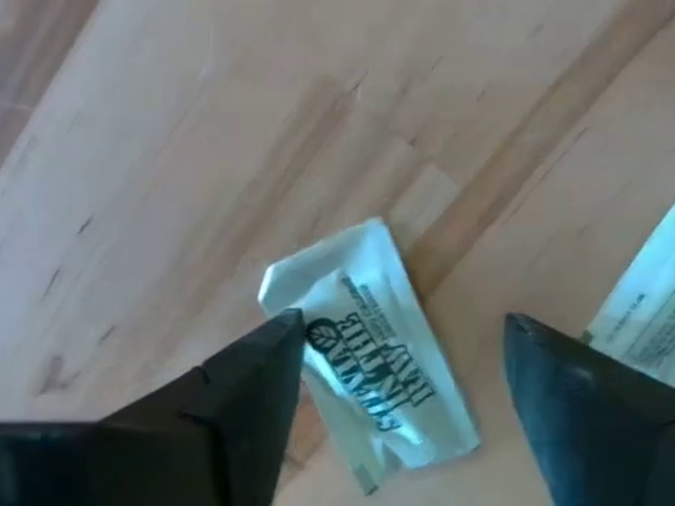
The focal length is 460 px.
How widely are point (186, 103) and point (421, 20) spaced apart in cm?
5.5

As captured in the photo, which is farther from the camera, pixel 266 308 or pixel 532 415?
pixel 266 308

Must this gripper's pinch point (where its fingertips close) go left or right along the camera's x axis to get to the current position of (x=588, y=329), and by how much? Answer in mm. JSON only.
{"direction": "right", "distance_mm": 43}

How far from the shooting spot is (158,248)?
0.372ft

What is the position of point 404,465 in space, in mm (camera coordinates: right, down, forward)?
(18, 56, 118)

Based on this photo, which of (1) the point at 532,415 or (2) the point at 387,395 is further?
(2) the point at 387,395

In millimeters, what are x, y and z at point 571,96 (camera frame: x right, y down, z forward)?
(51, -34, 95)

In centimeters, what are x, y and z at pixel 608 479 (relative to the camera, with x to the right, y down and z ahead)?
(4.1, 3.4, 6.5)

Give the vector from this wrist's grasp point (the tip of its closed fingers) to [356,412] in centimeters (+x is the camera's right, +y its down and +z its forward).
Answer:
(-1.3, 2.0, 0.5)

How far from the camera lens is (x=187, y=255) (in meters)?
0.113

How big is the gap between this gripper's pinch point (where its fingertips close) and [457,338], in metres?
0.012

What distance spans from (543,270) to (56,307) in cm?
12.1

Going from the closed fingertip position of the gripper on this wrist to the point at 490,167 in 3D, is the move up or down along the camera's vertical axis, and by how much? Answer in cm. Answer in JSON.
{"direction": "up", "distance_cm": 3.9}

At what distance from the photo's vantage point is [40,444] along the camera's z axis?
36 mm

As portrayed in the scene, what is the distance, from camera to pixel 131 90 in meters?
0.106

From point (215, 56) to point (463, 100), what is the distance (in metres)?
0.055

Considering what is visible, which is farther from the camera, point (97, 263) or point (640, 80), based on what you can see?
point (97, 263)

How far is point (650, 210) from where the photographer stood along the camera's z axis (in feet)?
0.321

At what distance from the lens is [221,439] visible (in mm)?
62

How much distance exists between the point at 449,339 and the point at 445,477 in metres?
0.039

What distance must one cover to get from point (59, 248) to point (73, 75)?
1.62 inches

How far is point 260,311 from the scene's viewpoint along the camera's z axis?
114 mm

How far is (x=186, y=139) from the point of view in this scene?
0.107 metres

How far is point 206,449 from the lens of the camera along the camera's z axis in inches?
2.25
